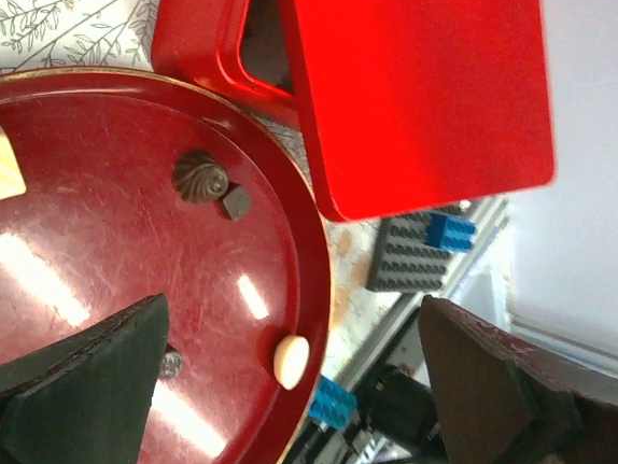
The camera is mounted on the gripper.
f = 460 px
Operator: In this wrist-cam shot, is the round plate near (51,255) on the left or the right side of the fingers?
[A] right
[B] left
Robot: B
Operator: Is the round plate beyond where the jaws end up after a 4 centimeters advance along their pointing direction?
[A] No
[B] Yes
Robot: B
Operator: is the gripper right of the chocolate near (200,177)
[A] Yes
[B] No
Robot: A
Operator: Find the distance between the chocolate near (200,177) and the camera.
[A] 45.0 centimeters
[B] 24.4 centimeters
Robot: B
